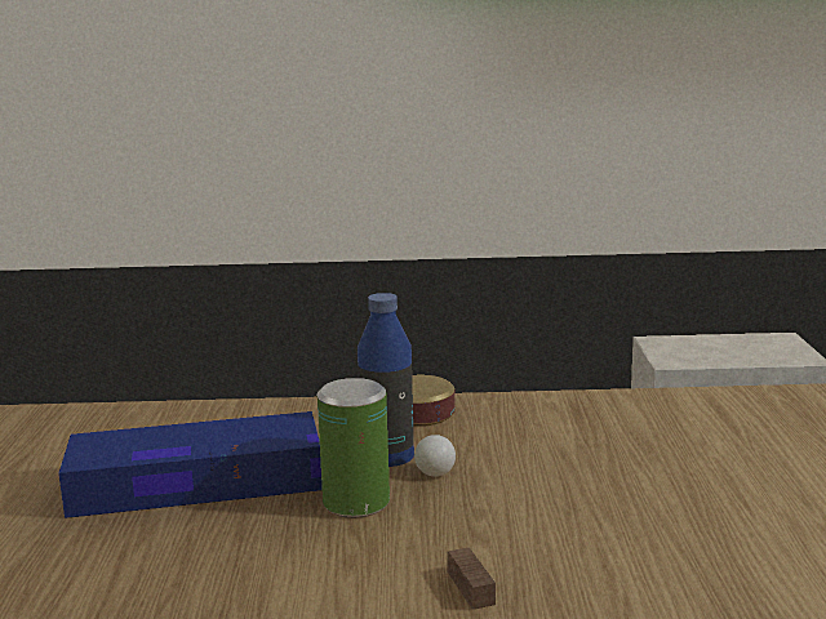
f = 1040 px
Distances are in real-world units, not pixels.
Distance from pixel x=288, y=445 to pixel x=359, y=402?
122 mm

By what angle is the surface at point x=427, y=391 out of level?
1 degree

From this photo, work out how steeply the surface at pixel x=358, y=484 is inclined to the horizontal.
90 degrees

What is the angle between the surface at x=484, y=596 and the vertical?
0 degrees

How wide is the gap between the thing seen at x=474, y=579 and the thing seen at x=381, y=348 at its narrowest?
220 mm

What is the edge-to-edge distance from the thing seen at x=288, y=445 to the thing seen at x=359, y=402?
14 mm

